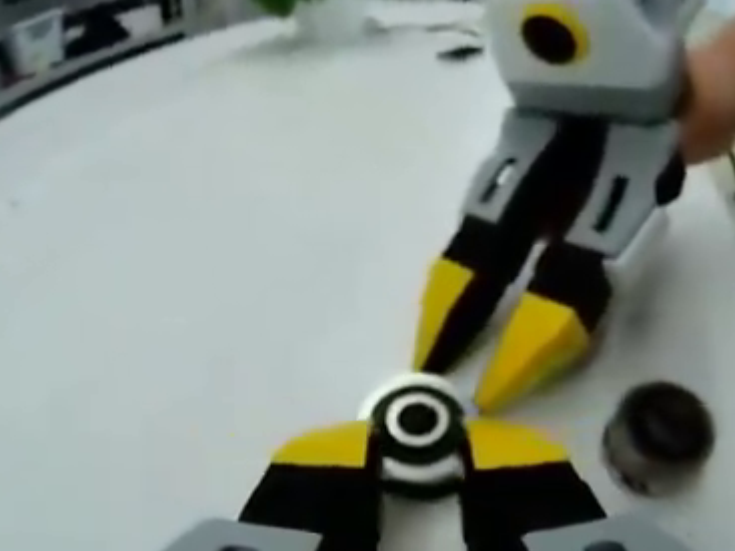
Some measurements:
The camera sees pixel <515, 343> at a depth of 13.6 centimeters.
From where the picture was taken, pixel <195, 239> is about 24.8 centimeters away.
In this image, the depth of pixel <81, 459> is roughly 13.5 centimeters.
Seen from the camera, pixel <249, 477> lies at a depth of 13.6 centimeters.
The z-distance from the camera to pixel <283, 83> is 51.7 centimeters.
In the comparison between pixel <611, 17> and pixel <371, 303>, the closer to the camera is pixel <611, 17>.
